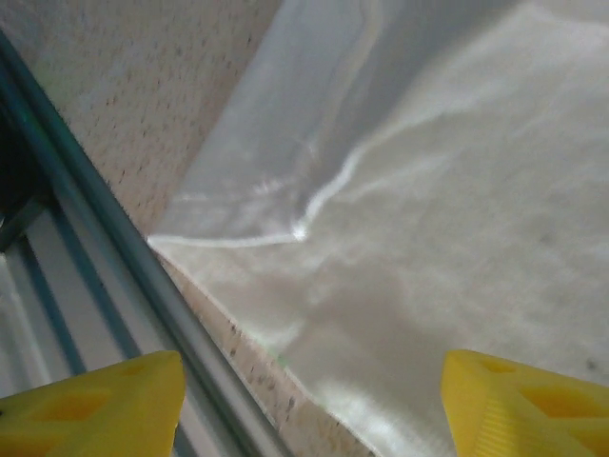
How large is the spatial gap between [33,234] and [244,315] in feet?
0.524

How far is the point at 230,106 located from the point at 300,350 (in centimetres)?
13.4

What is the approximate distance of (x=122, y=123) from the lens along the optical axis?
0.757 feet

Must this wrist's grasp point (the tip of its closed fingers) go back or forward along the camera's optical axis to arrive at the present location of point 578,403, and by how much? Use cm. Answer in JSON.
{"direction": "back", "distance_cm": 2.6}

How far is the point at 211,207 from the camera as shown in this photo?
185mm

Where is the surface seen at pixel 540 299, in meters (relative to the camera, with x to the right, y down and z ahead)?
(0.078, 0.022, 0.123)

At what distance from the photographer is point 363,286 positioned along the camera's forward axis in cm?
14.6

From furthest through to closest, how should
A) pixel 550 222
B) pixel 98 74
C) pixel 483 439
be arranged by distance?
pixel 98 74
pixel 550 222
pixel 483 439

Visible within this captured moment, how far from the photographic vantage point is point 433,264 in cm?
14.0

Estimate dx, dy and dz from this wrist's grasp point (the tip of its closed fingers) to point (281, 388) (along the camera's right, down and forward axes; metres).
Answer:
(-0.011, 0.026, 0.052)

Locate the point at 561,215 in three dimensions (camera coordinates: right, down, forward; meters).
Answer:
(0.089, -0.006, 0.129)

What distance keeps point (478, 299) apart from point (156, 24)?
262 mm

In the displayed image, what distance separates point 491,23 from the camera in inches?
6.39

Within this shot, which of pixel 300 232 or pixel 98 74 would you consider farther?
pixel 98 74

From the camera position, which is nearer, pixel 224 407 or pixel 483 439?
pixel 483 439

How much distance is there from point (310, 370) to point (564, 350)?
0.281ft

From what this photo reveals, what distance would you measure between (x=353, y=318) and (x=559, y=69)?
0.417 feet

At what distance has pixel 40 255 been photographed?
0.718 ft

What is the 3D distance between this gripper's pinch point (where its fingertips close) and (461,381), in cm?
3.5

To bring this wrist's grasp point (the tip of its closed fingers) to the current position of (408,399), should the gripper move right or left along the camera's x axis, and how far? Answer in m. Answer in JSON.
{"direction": "right", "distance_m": 0.034}

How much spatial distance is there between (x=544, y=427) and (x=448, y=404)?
35 millimetres

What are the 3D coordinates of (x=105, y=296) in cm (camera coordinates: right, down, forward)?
(-10.4, 3.3, 19.1)

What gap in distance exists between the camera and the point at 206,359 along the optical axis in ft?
0.528

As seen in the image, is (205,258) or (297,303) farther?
(205,258)

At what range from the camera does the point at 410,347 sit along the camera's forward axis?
13.3 centimetres

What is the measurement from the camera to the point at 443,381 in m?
0.093

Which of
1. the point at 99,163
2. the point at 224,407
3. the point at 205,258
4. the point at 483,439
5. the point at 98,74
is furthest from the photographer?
the point at 98,74
